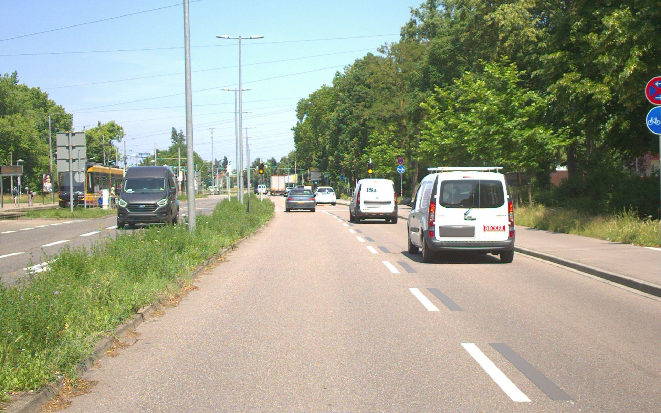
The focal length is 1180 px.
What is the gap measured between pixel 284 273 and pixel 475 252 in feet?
14.9

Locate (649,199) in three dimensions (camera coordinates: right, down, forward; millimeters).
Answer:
(10665, -96, 39234)

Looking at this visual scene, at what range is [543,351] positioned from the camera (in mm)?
10771

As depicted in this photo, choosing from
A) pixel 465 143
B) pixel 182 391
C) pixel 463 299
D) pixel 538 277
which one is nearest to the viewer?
pixel 182 391

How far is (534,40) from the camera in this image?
5173cm

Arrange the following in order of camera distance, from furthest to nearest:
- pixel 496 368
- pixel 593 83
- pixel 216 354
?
pixel 593 83, pixel 216 354, pixel 496 368

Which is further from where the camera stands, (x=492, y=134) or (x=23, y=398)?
(x=492, y=134)

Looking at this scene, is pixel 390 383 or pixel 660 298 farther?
pixel 660 298

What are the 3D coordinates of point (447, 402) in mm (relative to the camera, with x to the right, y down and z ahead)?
(833, 1397, 8283)

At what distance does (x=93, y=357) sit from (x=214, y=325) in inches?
131

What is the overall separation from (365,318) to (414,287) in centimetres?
412

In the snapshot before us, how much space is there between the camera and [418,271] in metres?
20.4

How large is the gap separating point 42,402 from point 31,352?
1134 mm

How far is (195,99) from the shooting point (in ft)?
88.2

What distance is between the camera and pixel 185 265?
18.1 meters

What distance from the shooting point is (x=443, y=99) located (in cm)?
6780

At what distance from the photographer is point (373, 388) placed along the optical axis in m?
8.85

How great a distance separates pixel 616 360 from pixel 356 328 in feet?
10.1

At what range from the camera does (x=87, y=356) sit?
29.5 feet

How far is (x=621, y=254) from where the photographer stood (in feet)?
74.4

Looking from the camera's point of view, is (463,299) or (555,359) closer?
(555,359)

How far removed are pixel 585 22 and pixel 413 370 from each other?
3758cm

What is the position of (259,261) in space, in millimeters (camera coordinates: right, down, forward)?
(-1345, 1142, 22886)
